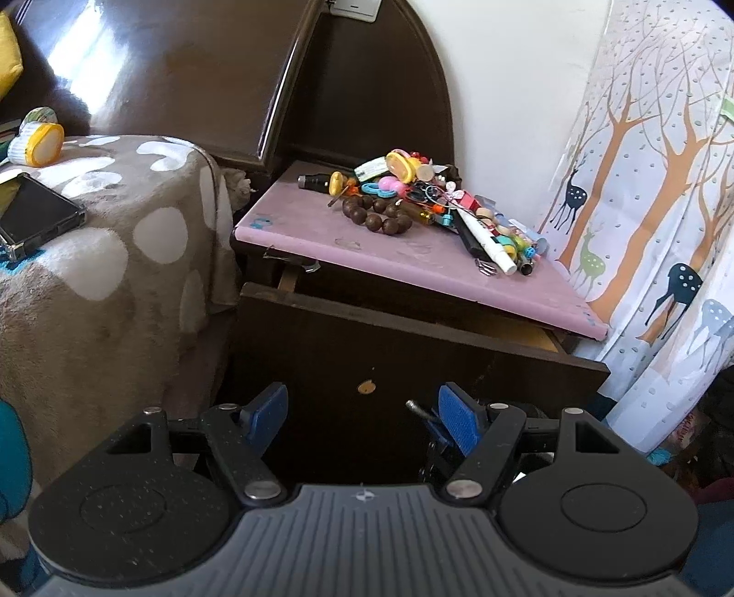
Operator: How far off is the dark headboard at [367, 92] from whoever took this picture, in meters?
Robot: The range from the camera to the dark headboard at [367, 92] is 0.538 m.
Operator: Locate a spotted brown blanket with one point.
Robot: [114, 257]
